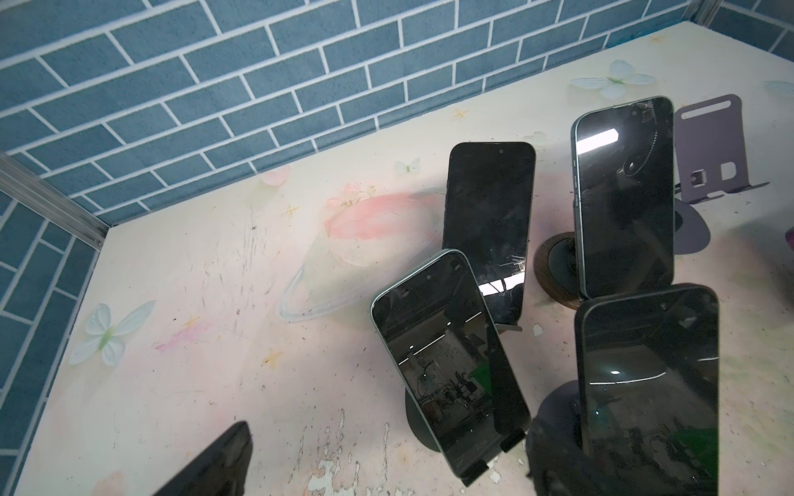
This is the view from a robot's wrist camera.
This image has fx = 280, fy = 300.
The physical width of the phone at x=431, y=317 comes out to 0.071m.
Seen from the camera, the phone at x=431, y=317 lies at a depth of 0.177m.
